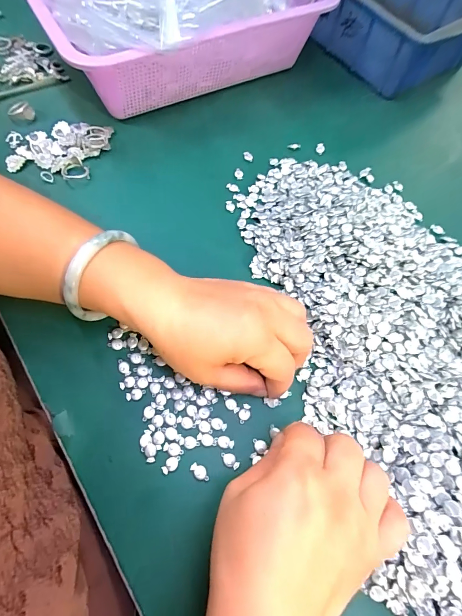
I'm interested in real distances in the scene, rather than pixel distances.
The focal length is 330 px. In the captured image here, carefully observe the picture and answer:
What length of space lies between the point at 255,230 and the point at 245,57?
20.7 cm

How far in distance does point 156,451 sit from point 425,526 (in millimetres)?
175

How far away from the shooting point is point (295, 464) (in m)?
0.177

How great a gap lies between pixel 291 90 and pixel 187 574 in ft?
1.611

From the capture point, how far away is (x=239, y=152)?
1.150 ft

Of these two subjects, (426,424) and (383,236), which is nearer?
(426,424)

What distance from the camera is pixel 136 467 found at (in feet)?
0.750

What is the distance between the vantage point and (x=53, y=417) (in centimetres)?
23.5

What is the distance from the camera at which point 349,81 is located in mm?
423

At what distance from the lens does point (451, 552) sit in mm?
204

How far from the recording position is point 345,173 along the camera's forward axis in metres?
0.353

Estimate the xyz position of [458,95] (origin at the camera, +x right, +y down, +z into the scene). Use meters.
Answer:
(0.286, -0.269, 0.425)

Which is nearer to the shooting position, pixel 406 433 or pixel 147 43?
pixel 406 433

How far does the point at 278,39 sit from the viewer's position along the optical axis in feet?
1.147

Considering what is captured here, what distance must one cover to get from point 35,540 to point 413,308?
281 mm

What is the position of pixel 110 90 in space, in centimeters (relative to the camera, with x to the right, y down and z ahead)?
(-11.4, -20.5, 30.1)

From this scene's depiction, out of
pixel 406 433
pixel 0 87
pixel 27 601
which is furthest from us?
pixel 0 87

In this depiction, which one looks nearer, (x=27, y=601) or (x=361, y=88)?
(x=27, y=601)

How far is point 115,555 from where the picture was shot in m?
0.210

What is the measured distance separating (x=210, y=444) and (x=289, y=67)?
0.450 metres

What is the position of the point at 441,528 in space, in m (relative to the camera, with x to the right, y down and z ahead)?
(0.126, 0.133, 0.208)

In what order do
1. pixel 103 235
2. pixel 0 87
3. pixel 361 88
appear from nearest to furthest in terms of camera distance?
pixel 103 235, pixel 0 87, pixel 361 88

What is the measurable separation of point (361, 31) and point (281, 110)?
131mm
